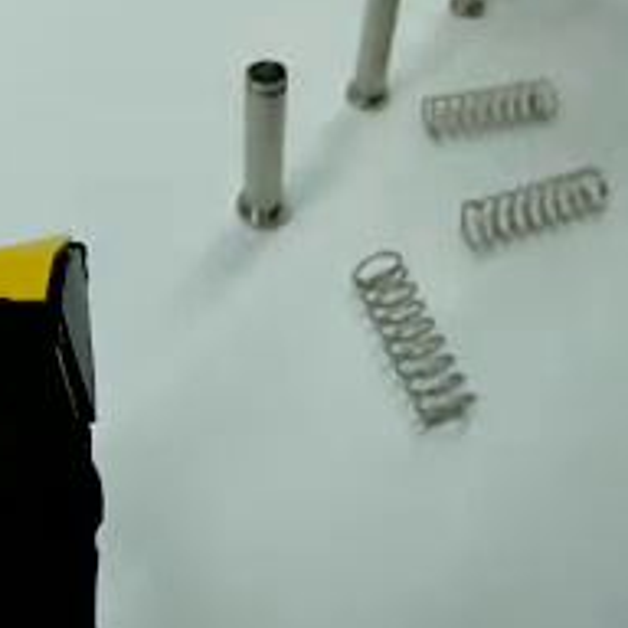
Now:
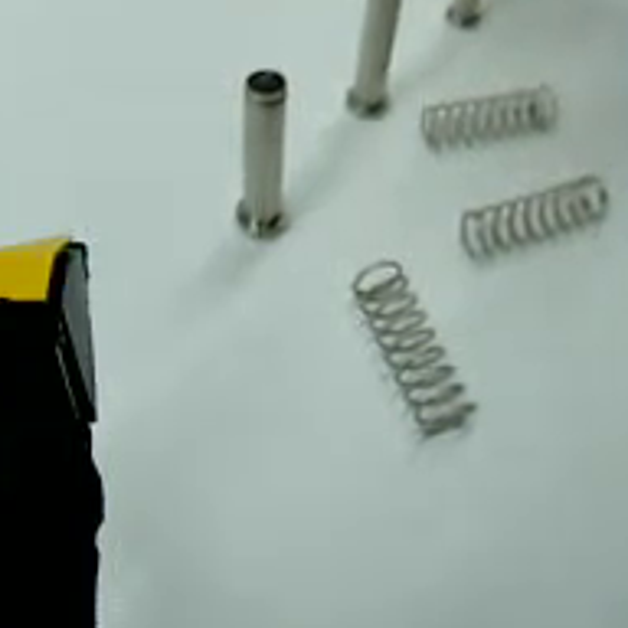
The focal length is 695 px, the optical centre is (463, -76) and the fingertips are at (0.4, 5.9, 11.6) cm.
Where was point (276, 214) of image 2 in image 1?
[277, 205]
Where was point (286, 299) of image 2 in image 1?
[286, 291]
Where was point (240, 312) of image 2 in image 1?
[241, 304]
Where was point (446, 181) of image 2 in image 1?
[447, 172]
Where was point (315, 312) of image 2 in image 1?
[316, 305]
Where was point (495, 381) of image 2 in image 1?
[494, 373]
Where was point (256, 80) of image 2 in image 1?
[257, 70]
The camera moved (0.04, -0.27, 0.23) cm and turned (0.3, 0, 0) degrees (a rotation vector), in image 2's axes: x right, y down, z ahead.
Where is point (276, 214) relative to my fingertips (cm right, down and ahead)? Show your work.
In image 1: (277, 205)
Lens distortion: too large to triangulate
Depth by eye ≈ 19.7 cm
Right of the camera ≈ -5.8 cm
Down from the camera ≈ 9.0 cm
From the fingertips = (right, down, depth) − fingertips = (-5.8, 9.0, 19.7) − (0.4, 5.9, 11.6) = (-6.2, 3.1, 8.1) cm
Between the fingers? no
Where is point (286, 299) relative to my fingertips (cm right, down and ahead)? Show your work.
In image 1: (286, 291)
Lens distortion: too large to triangulate
Depth by eye ≈ 17.7 cm
Right of the camera ≈ -5.2 cm
Down from the camera ≈ 11.0 cm
From the fingertips = (right, down, depth) − fingertips = (-5.2, 11.0, 17.7) − (0.4, 5.9, 11.6) = (-5.6, 5.1, 6.1) cm
Between the fingers? no
